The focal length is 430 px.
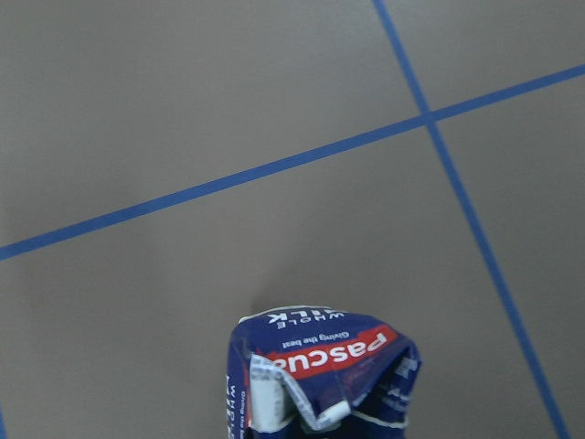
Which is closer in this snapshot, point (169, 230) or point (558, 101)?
point (169, 230)

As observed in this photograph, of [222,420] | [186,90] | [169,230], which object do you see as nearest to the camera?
[222,420]

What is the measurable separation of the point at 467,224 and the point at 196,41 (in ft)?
0.928

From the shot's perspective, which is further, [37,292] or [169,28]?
[169,28]

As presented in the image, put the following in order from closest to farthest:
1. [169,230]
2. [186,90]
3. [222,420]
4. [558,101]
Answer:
[222,420] → [169,230] → [186,90] → [558,101]

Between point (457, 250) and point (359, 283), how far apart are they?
0.290 feet

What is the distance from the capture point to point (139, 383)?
314 millimetres

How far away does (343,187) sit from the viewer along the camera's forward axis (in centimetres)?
35.7

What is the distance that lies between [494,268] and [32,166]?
1.262 ft

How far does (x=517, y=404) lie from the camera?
33.4 centimetres

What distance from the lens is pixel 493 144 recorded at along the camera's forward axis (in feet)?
1.236

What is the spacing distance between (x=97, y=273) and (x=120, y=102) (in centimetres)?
14.2

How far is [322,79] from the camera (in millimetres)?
376

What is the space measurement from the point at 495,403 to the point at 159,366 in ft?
0.858

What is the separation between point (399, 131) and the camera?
14.61 inches

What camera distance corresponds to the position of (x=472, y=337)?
341 millimetres

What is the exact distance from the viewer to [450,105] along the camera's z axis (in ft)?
1.247

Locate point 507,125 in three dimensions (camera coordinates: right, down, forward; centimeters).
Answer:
(19.3, -8.6, 38.2)

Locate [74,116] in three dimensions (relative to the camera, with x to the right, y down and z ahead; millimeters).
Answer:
(-180, -87, 350)

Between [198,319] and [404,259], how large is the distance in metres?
0.171

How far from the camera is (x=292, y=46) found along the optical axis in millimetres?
380

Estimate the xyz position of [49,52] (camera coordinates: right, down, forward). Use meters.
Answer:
(-0.207, -0.144, 0.360)

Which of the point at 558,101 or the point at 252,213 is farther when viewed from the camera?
the point at 558,101
